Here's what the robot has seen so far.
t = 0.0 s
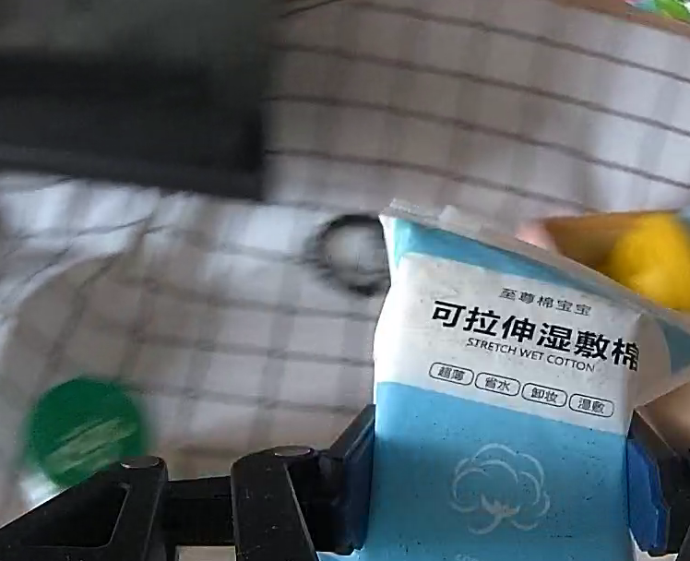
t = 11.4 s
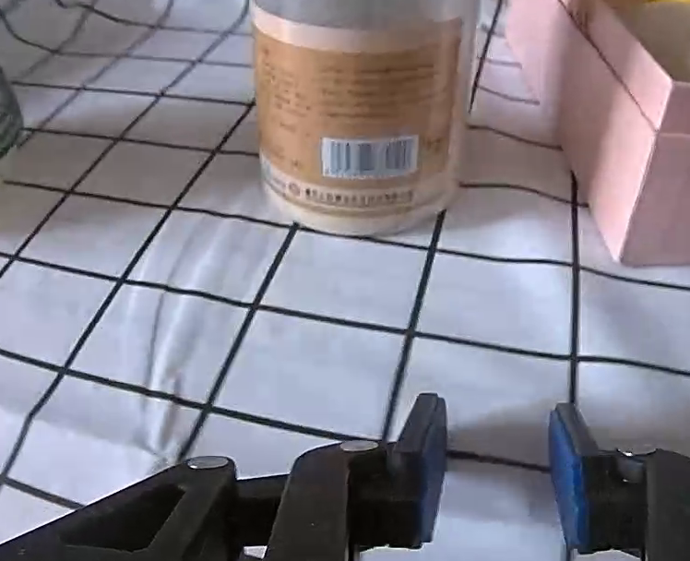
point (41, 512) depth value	15.5 cm
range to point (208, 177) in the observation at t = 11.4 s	25.8 cm
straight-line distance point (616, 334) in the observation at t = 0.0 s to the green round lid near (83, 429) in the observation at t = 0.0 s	25.5 cm
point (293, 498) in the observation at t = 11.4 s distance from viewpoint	8.8 cm
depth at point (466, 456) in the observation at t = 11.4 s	16.6 cm
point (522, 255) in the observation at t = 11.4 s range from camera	22.1 cm
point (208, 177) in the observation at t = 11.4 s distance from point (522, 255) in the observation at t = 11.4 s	12.1 cm
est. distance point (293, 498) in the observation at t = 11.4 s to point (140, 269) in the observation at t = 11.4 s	14.9 cm
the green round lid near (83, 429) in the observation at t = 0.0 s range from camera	29.8 cm
